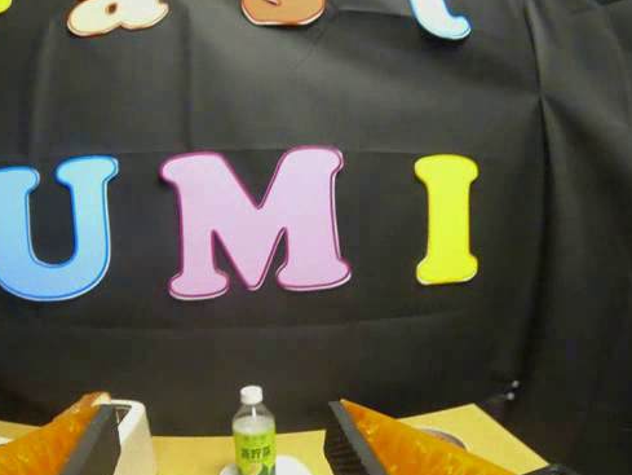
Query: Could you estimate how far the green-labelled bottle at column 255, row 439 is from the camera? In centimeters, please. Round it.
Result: Approx. 52 centimeters.
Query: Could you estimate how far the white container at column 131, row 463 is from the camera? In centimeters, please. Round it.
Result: Approx. 47 centimeters.
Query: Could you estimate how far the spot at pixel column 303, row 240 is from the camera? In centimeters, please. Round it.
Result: Approx. 82 centimeters.
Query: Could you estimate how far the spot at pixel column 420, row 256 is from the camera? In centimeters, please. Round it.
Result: Approx. 88 centimeters.
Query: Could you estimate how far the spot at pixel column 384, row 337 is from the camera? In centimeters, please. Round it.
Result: Approx. 86 centimeters.
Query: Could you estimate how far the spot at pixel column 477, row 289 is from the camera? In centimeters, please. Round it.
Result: Approx. 91 centimeters.
